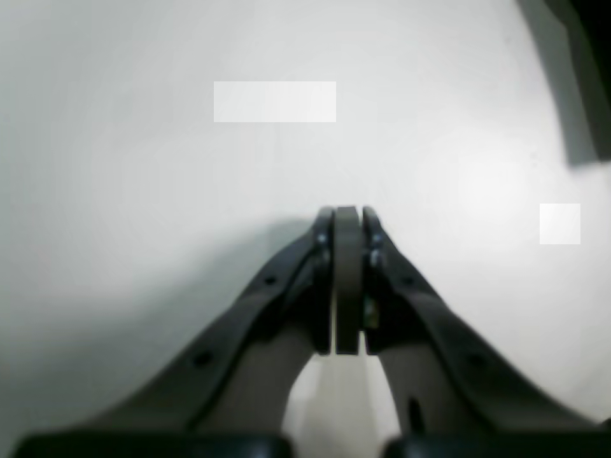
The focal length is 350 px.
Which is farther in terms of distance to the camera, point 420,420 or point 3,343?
point 3,343

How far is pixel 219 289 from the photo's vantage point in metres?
0.13

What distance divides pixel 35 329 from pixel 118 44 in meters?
0.11

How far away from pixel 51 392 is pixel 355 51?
0.17 m

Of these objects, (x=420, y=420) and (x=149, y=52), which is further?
(x=149, y=52)

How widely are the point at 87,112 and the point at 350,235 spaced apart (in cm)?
10.6

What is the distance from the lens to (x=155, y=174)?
5.25 inches

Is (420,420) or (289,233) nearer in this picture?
(420,420)

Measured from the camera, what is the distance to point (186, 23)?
133 millimetres

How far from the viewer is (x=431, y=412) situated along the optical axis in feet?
0.22

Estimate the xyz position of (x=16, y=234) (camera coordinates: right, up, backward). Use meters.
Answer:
(-0.102, -0.002, -0.134)

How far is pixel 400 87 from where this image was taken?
134mm

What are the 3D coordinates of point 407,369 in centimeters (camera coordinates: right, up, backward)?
(2.4, -3.3, -7.8)

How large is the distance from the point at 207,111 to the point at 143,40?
0.109ft

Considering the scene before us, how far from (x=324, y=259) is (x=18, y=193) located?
0.12 meters

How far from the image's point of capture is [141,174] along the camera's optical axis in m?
0.13

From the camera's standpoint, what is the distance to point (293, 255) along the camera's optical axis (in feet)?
0.32

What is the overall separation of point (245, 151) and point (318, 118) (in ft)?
0.10

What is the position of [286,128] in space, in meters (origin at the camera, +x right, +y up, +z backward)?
(-0.007, 0.038, -0.134)

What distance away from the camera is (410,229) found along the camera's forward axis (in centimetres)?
13.6

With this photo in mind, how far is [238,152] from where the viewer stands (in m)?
0.13
